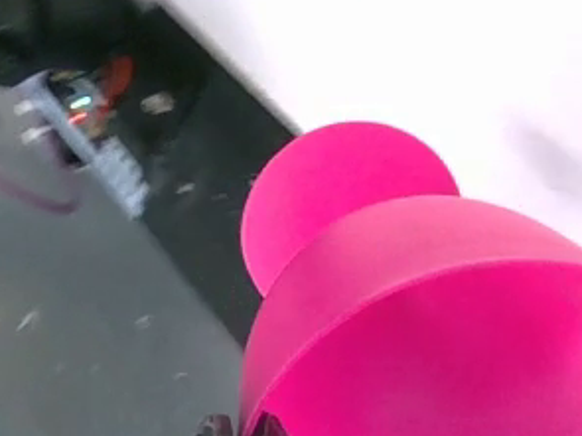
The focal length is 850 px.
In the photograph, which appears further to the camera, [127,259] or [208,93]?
[127,259]

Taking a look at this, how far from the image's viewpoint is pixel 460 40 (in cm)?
42.4

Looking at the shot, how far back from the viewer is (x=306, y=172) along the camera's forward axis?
0.931 ft

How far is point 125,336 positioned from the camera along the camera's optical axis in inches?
23.42

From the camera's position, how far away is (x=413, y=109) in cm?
44.1

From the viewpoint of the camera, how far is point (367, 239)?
0.157m

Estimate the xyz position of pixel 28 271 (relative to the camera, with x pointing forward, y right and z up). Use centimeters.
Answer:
(66.9, -20.9, -4.3)

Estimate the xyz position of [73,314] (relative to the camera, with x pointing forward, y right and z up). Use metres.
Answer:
(0.633, -0.164, -0.073)

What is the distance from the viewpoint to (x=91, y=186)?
2.006 feet

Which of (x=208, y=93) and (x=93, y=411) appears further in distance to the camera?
(x=93, y=411)

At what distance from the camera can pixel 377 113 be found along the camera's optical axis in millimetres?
455

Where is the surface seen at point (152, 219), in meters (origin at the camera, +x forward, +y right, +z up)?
(0.568, -0.092, -0.002)

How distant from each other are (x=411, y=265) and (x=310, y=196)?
0.486 ft

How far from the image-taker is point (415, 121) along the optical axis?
440 millimetres

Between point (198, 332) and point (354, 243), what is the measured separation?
401mm

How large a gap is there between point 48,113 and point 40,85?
20mm

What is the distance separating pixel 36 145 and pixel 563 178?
1.349ft

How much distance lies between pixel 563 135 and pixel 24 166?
42.6 cm

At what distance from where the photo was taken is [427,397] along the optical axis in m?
0.183

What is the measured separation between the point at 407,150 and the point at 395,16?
0.181 metres
